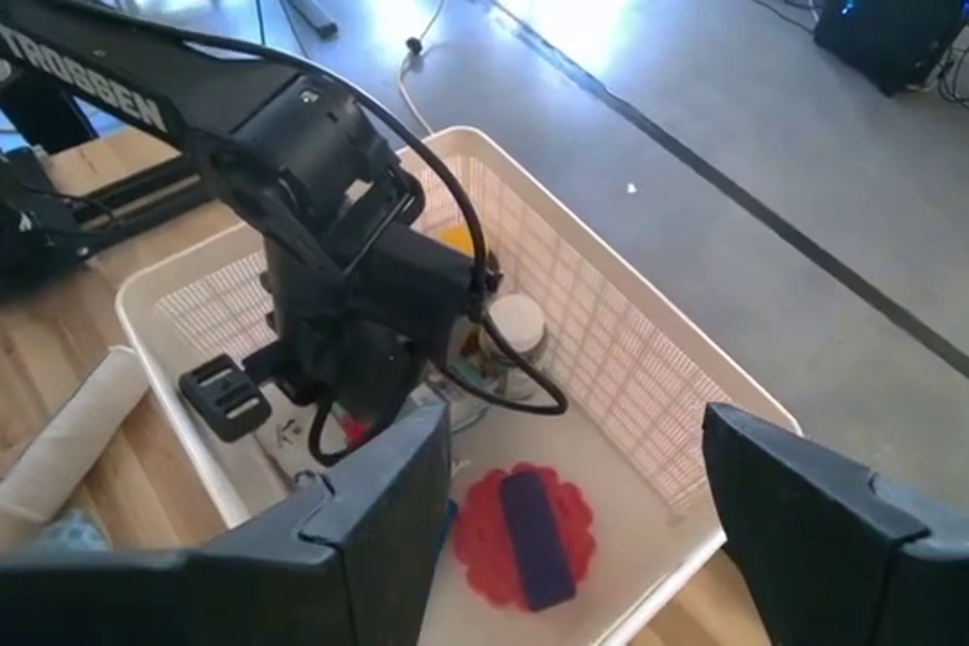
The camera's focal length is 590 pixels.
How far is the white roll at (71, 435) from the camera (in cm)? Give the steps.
Physical size ≈ 4.9 cm
Edge pixels: (51, 419), (97, 456)
Apparent size = √((97 - 51)² + (456 - 419)²) = 59 px
Distance from the camera = focal length × physical size / apparent size = 590 × 4.9 / 59 = 49.0 cm
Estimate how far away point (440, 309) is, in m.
0.337
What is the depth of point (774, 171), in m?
2.138
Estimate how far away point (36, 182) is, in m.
0.685
